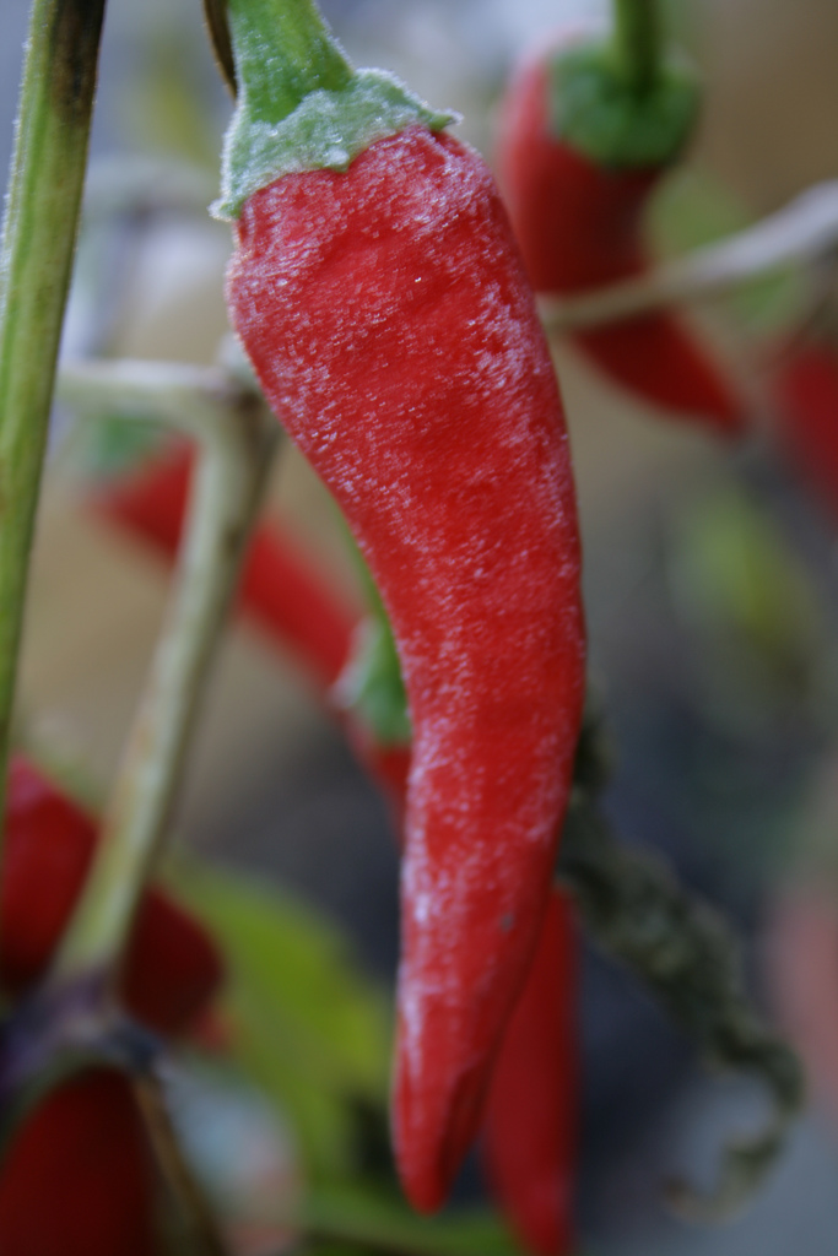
### Not the length, the width: how wide is the blurred red pepper in background at (599, 243)? Round it. Use a full sentence.
The blurred red pepper in background at (599, 243) is roughly 2 cm across.

### Where along the depth axis is the pepper calyx at (318, 135), counting from the camera? Round it. Use a full sentence.
From where the picture was taken, the pepper calyx at (318, 135) is about 13 cm away.

### Estimate the actual length of the red chili pepper at (447, 563). Round it. Use a full sentence.
The object referred to as the red chili pepper at (447, 563) is roughly 7 cm long.

### Report the depth value at the blurred red pepper in background at (599, 243). Round it. Use a full sentence.
The z-distance from the camera to the blurred red pepper in background at (599, 243) is 18 cm.

